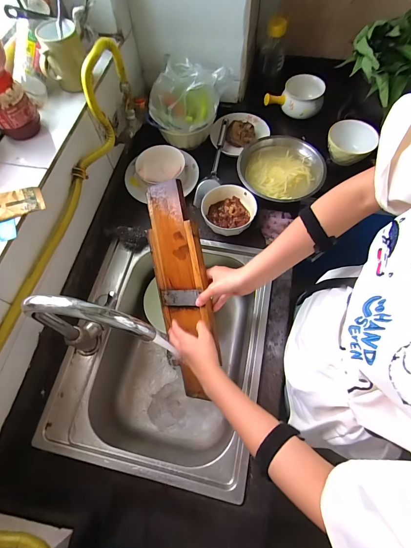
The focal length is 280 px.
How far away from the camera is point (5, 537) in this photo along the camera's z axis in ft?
1.28

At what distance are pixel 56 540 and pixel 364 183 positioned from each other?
0.71 m

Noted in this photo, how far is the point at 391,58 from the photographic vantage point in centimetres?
68.9

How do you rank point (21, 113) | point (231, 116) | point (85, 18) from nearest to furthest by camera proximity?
point (21, 113) → point (85, 18) → point (231, 116)

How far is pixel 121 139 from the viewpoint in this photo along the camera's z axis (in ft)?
2.51

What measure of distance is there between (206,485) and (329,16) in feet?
4.22

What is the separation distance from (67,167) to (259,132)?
584 mm

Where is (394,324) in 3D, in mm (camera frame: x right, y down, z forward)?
(197, 52, 296)

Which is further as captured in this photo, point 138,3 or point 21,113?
point 138,3

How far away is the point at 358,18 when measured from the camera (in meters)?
0.89

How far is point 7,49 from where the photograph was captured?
2.034ft

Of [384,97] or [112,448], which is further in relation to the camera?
[384,97]

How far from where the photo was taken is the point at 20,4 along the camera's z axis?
0.62m

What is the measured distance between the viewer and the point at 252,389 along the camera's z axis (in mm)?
611

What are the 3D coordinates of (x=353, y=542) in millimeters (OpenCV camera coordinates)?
(132, 240, 254)

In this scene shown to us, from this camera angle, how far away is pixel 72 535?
47.5 centimetres

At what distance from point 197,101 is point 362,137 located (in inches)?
19.26

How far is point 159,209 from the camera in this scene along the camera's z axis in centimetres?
58.2

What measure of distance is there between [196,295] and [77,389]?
34.1 cm

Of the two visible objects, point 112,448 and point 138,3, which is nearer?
point 112,448

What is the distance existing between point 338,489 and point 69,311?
1.134 ft

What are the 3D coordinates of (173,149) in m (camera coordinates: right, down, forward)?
(-0.094, -0.359, 0.819)

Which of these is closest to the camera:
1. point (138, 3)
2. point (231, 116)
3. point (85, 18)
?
point (85, 18)
